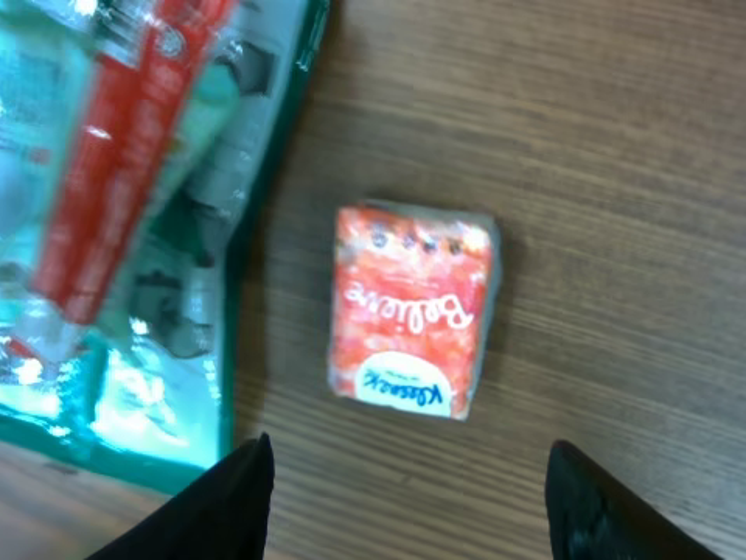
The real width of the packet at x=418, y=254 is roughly 56 millimeters.
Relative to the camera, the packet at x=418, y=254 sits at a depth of 167 millimeters.
